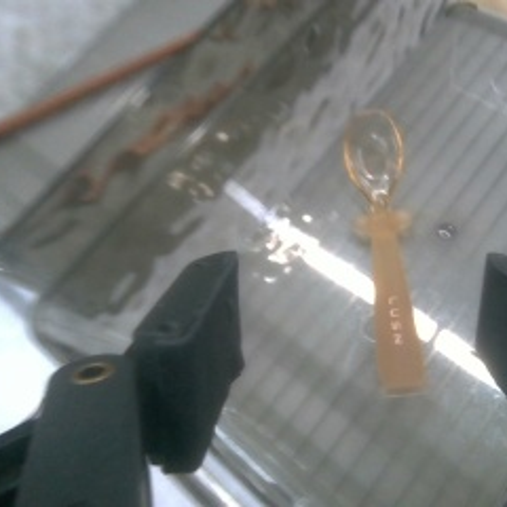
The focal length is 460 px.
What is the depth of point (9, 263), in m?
0.16
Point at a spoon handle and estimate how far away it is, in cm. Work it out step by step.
Location: (402, 358)
Edge pixels: (379, 210), (405, 392)
Apparent span = √((405 − 379)² + (392 − 210)²) = 184 px
Real span ≈ 8.0 cm
Distance = focal length × real span ÷ apparent span = 460 × 8.0 ÷ 184 = 20.0 cm
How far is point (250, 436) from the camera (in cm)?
19.0
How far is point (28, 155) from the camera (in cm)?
26.6
